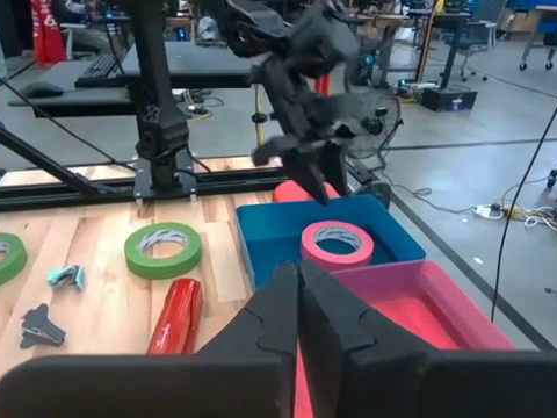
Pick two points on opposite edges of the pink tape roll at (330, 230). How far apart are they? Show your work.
Real size ≈ 12.0 cm
Opposite edges: (301, 246), (374, 246)
Size in the image = 374 - 301 = 73 px
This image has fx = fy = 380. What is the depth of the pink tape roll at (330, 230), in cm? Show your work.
Distance = focal length · real size / size in the image = 380 · 12.0 / 73 = 62.5 cm
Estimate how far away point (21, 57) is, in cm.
514.6
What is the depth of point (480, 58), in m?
5.899
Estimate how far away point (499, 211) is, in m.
2.358
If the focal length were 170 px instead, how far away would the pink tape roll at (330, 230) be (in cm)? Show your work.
Distance = focal length · real size / size in the image = 170 · 12.0 / 73 = 27.9 cm
